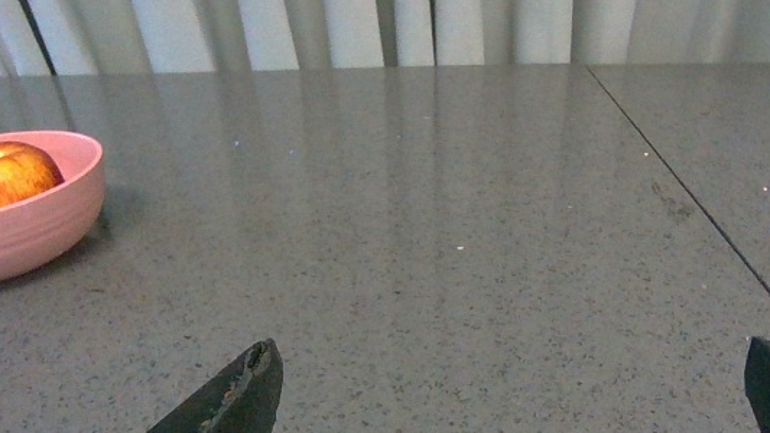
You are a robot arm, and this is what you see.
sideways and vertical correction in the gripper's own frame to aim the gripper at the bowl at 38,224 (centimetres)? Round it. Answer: left: 23 and down: 8
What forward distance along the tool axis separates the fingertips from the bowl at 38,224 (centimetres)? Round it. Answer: 19
